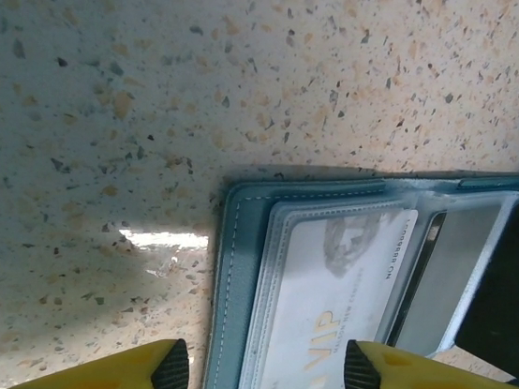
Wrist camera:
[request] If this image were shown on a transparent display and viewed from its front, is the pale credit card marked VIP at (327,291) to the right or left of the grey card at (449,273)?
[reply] left
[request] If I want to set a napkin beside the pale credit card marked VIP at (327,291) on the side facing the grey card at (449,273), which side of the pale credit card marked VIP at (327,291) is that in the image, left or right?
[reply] right
